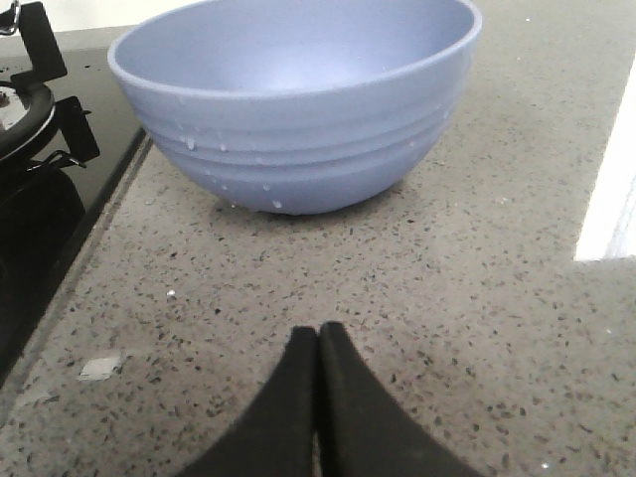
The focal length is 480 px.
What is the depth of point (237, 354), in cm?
16.2
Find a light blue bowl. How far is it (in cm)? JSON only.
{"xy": [294, 106], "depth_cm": 15.7}
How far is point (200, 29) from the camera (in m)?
0.254
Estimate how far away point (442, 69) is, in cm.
16.4
